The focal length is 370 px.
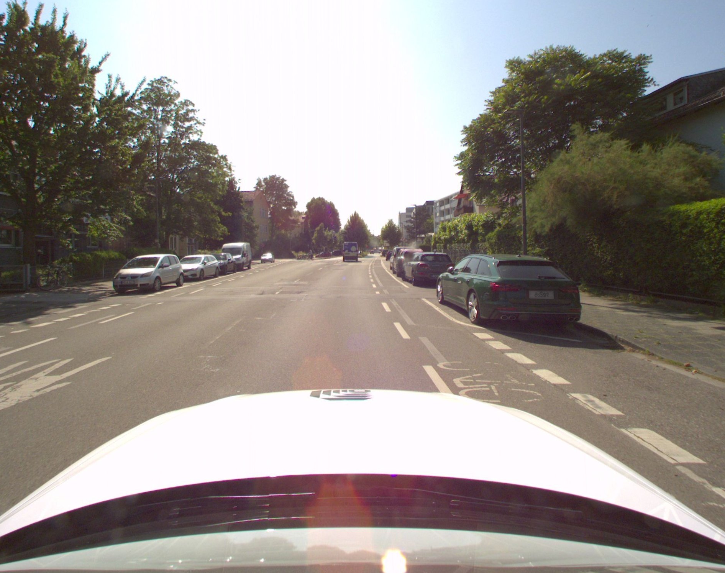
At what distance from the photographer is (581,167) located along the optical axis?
10303mm

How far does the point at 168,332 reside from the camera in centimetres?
684

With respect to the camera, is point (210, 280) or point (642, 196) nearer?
point (642, 196)

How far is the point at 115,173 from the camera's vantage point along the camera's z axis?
16151 mm

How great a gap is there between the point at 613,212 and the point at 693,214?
2.99m

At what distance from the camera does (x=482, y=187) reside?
1962 cm

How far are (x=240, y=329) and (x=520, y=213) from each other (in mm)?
12064

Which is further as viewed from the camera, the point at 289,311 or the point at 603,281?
the point at 603,281

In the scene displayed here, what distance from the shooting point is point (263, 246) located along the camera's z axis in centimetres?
7020

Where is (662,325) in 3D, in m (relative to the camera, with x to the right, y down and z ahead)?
(5.35, 0.64, 7.23)

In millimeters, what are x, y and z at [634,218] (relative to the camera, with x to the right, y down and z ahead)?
(6960, -1774, 10031)

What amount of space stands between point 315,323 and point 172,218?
31.4 metres

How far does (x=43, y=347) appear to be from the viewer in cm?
588

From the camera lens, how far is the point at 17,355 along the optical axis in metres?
5.33

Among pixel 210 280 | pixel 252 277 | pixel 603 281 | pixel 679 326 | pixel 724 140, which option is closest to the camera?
pixel 679 326

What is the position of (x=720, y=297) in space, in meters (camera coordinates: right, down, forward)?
(7.31, 0.17, 8.32)

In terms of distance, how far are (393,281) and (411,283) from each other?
4.68 ft

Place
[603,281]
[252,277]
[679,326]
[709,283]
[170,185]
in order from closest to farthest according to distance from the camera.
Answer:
1. [679,326]
2. [709,283]
3. [603,281]
4. [252,277]
5. [170,185]

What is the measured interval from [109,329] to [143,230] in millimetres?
22711

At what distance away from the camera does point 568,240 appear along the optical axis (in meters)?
13.1

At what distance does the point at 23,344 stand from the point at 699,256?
13.2m

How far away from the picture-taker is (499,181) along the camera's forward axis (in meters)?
19.7

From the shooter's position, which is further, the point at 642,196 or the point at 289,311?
the point at 642,196
